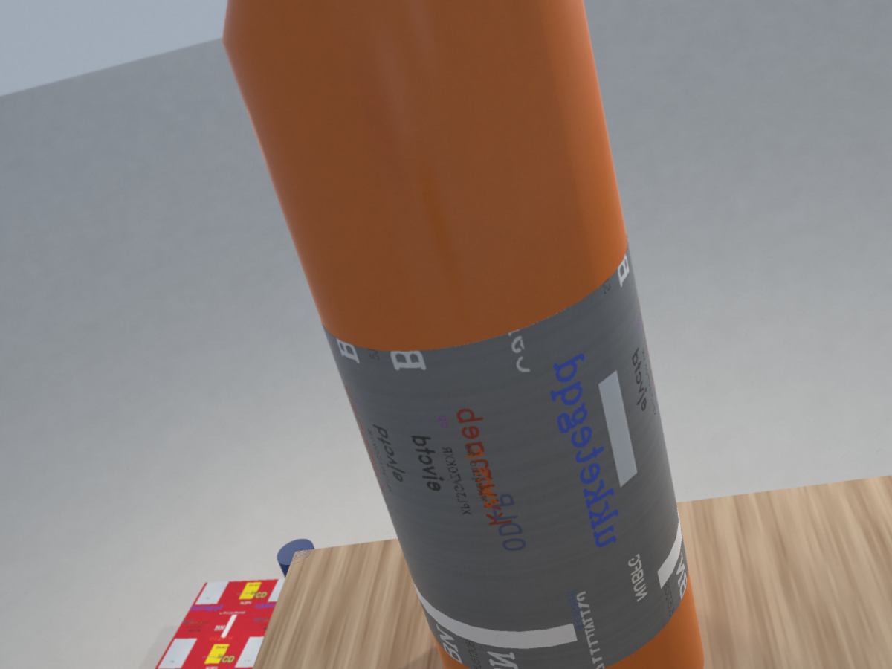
Question: What's the z-distance of the surface at (472, 317) from the camera?
Answer: 23.2 cm

Question: how far apart the surface at (472, 317) and the surface at (278, 586)
Answer: 67.8 cm

Question: Estimate the distance that separates the surface at (340, 369) and the surface at (394, 616).
Answer: 15.5 cm

Question: Distance from the surface at (858, 377) to the surface at (293, 139)?
Answer: 90.6 cm

Question: From where this photo was taken, how far away is the surface at (319, 325)?
Answer: 145.4 cm

Question: If I'm looking through this camera, how far away is the surface at (858, 377)?
Answer: 100.0 cm

Question: How far does the surface at (340, 369) lie from the point of view of this shot?
Answer: 26.9 cm

Question: For this image, is the surface at (278, 586) less than 200 cm away from the camera? Return a boolean.
Answer: true

